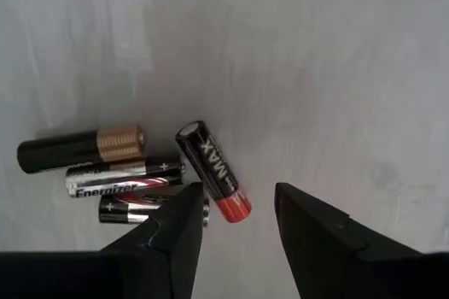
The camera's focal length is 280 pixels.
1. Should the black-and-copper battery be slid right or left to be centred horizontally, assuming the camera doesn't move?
right
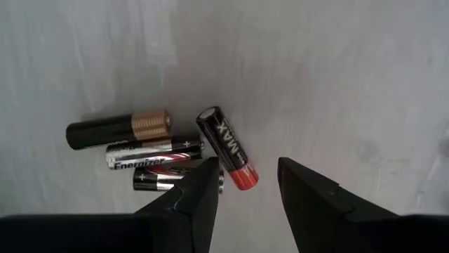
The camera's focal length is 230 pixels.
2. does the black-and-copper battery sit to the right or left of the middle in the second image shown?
left
